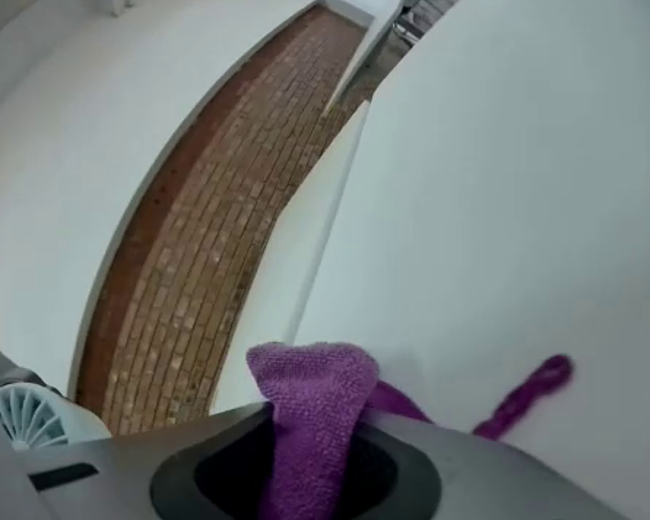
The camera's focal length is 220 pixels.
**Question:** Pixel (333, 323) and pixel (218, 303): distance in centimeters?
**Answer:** 100.9 centimetres.

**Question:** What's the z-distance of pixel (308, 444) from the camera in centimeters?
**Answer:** 6.4 centimetres.

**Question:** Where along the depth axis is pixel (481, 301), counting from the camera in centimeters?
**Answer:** 8.5 centimetres.

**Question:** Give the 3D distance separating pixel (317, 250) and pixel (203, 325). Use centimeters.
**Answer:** 97.2 centimetres.

